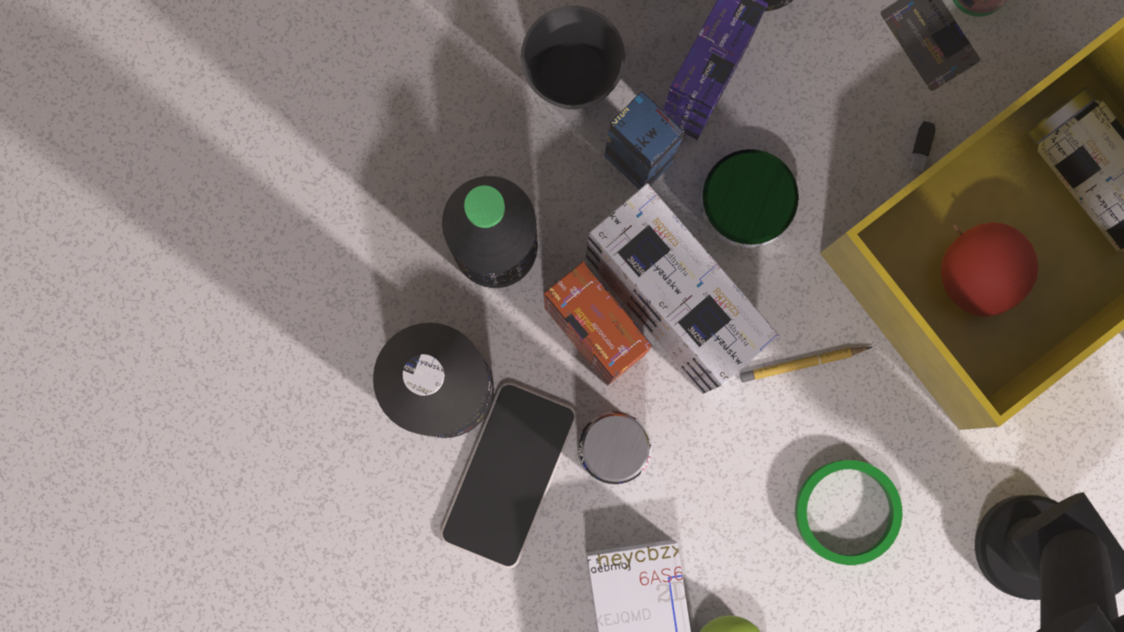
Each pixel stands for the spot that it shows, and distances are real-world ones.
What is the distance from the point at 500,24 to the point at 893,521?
0.564 m

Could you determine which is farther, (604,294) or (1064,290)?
(1064,290)

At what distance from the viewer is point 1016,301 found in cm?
182.0

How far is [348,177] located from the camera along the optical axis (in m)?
1.891

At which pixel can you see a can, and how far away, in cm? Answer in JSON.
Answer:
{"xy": [749, 198], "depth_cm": 185.6}

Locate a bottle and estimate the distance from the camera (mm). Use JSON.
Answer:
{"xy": [433, 381], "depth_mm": 1568}

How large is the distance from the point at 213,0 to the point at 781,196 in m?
0.540

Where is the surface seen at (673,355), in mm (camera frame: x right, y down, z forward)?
(98, 35, 1840)

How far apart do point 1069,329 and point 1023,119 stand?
19.2 centimetres

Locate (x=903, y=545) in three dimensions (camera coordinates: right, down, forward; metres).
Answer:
(0.303, 0.204, 1.871)

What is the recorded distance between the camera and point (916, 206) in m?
1.888

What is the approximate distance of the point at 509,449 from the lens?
1867 mm

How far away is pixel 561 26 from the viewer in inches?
73.02

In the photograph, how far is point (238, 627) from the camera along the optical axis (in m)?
1.864

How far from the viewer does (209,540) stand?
1.869 m

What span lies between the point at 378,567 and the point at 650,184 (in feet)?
1.367

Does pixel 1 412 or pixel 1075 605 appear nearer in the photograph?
pixel 1075 605

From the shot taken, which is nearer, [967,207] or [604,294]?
[604,294]

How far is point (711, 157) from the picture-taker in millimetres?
1894
